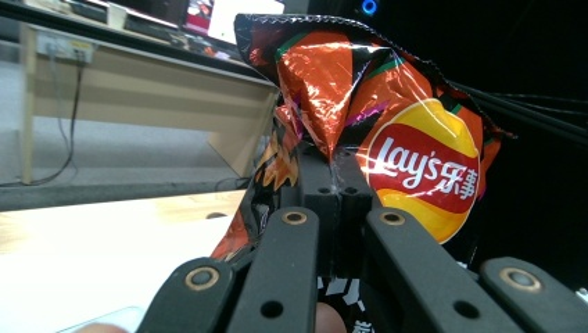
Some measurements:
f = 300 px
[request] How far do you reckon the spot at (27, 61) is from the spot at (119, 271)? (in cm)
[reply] 120.8 centimetres.
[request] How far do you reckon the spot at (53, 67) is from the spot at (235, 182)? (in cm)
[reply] 114.7 centimetres.
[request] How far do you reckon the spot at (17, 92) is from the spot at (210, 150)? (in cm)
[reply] 127.4 centimetres.
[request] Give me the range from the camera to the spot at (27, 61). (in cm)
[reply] 111.2 centimetres.
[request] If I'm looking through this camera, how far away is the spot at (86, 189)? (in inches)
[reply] 57.9 inches.
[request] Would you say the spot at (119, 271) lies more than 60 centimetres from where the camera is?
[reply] No.
